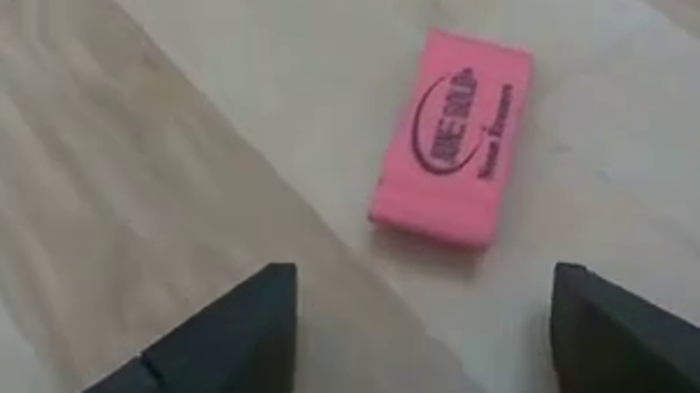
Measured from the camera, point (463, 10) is 14.4 cm away.
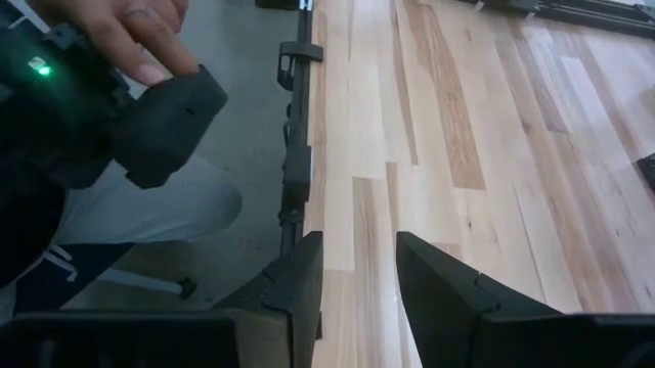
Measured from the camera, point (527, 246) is 39.4 cm away.
